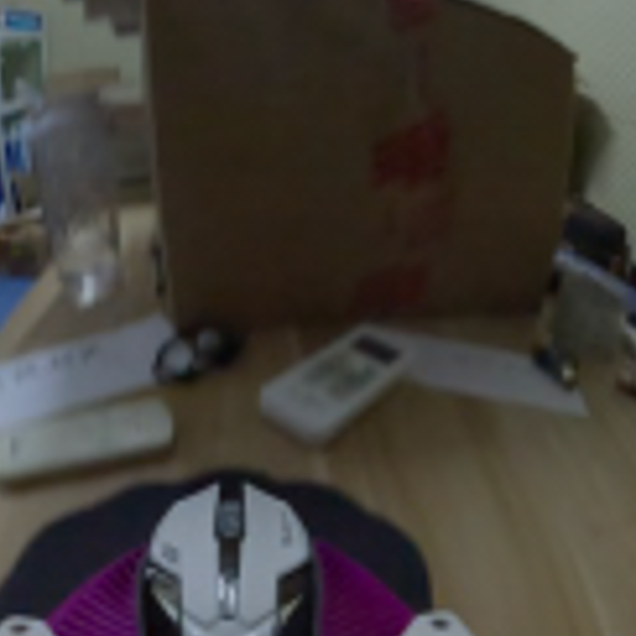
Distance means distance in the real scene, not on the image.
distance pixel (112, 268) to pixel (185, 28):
265 millimeters
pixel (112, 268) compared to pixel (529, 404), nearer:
pixel (529, 404)
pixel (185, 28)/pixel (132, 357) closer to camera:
pixel (185, 28)
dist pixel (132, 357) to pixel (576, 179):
2365 millimeters
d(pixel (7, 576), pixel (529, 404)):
374 millimeters
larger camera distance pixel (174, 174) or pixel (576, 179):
pixel (576, 179)
